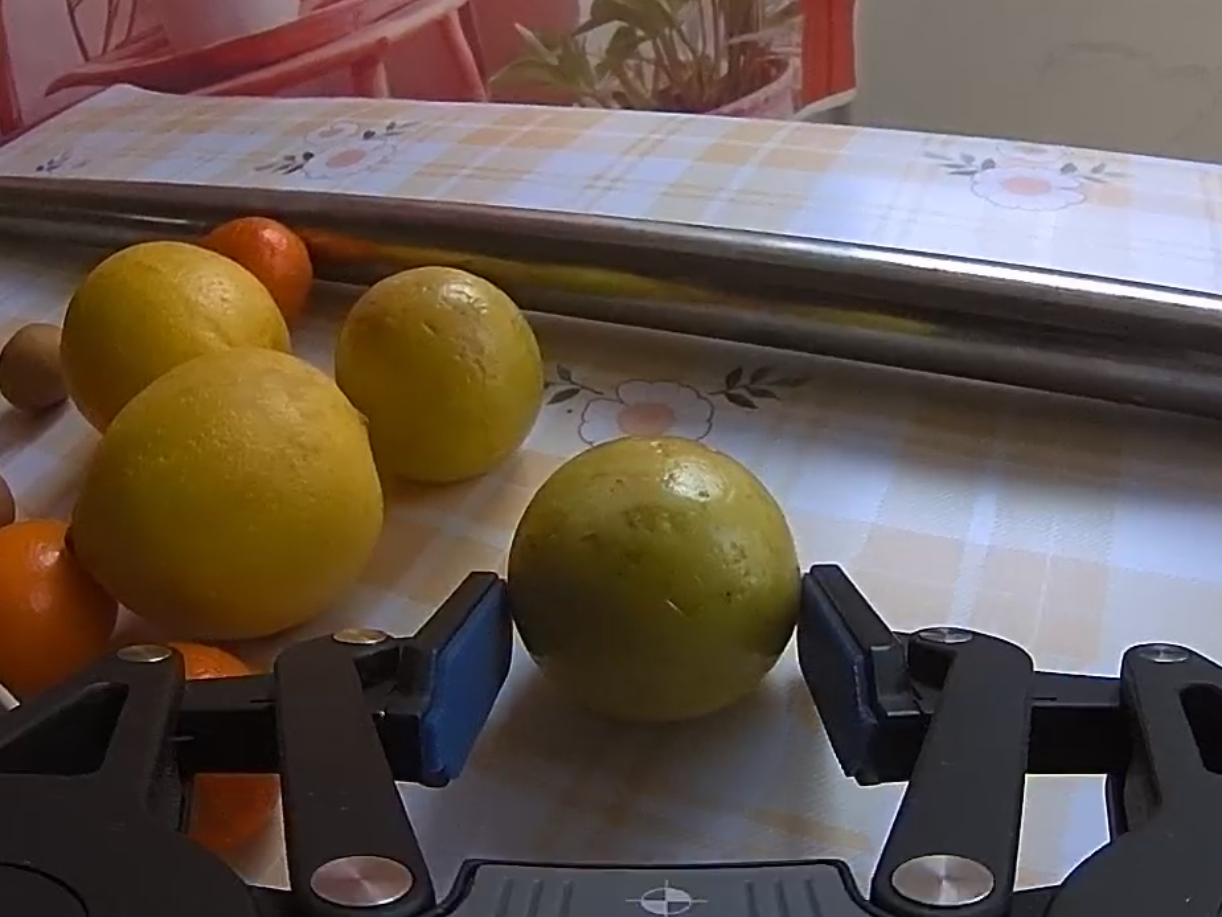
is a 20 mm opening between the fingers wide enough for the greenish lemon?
No.
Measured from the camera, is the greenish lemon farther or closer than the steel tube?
closer
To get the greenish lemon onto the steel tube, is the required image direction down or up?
up
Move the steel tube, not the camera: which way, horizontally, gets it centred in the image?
left
